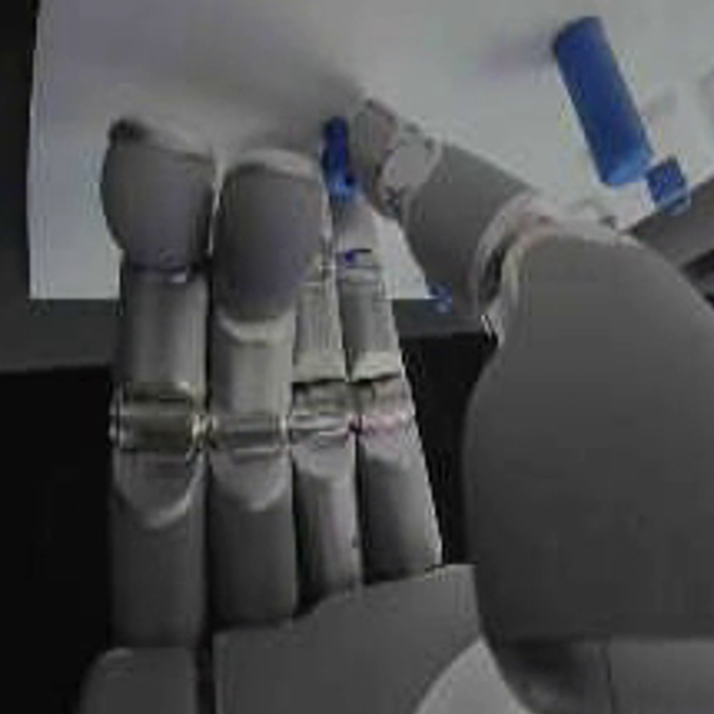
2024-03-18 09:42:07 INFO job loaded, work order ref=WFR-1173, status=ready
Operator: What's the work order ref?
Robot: The work order ref is WFR-1173.
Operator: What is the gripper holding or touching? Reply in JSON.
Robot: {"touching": "small blue object by the thumb tip"}
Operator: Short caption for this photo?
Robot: Grey robot hand over white paper
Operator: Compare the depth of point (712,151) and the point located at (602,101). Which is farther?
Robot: point (712,151)
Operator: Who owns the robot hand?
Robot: The photo doesn't show who owns it, so I can't tell.
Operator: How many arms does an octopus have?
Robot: An octopus has eight arms.
